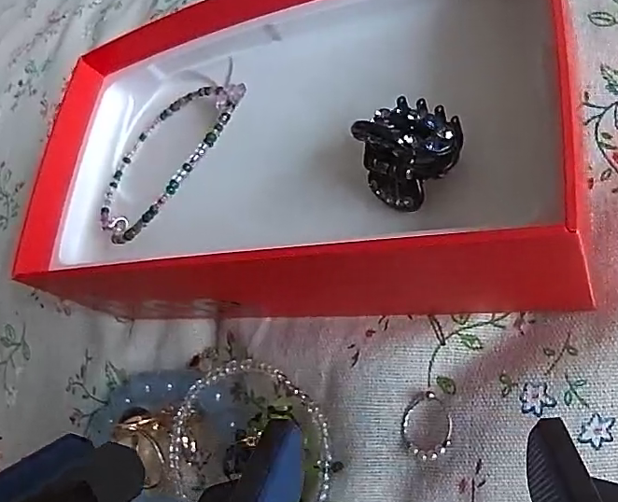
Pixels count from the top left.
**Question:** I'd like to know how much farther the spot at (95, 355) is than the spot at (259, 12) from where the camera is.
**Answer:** around 5.1 centimeters

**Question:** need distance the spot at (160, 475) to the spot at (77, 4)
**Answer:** around 31.2 centimeters

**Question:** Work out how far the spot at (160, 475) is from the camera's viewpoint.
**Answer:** around 19.4 centimeters

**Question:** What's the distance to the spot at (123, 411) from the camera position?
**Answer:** around 21.1 centimeters

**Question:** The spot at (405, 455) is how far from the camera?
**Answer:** around 15.0 centimeters

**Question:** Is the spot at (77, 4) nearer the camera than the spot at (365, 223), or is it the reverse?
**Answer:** the spot at (365, 223)

